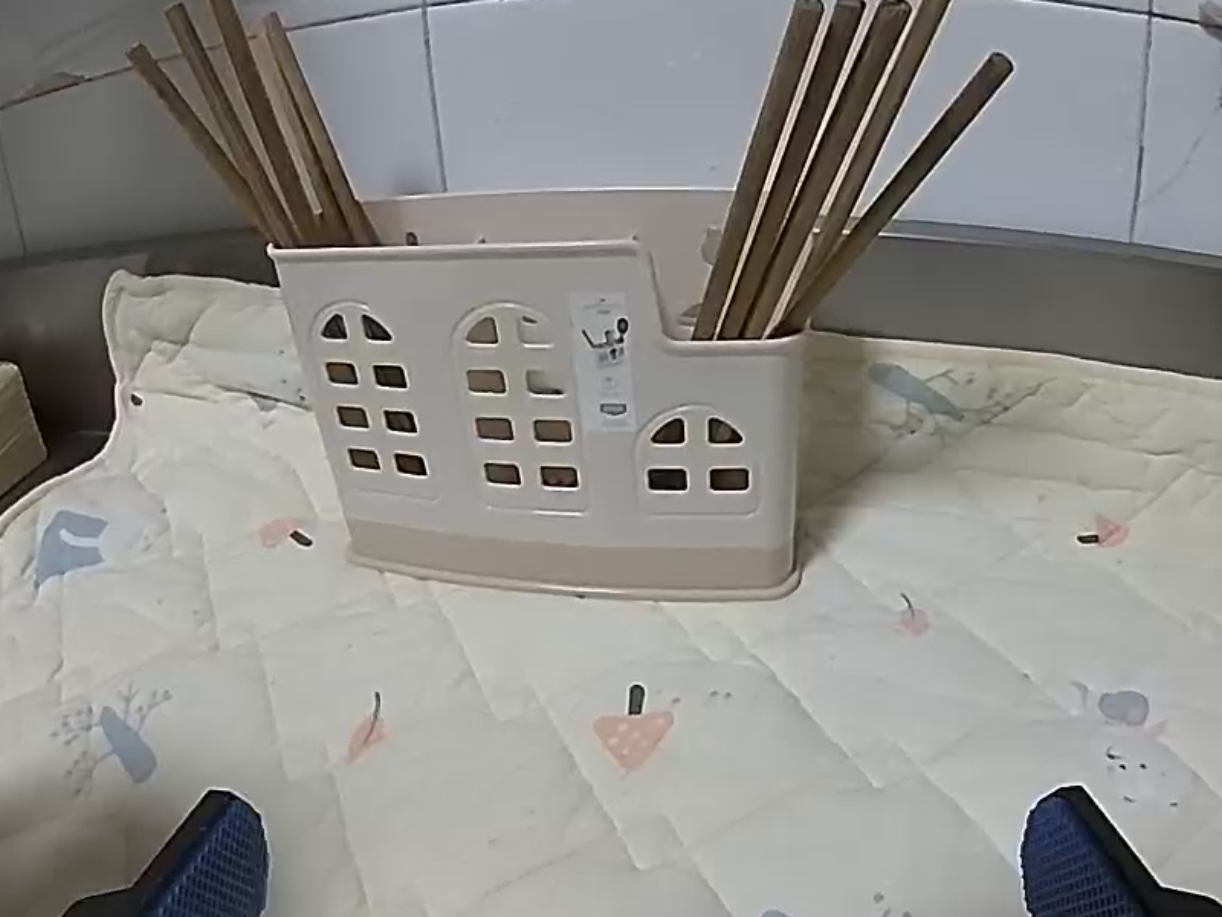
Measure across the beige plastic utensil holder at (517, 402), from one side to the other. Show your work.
Real size ≈ 15.5 cm
Edge pixels: (537, 193), (537, 587)
Size in the image = 587 - 193 = 394 px
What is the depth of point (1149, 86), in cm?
33.4
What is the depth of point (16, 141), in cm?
47.7
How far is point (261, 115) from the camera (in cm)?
30.1
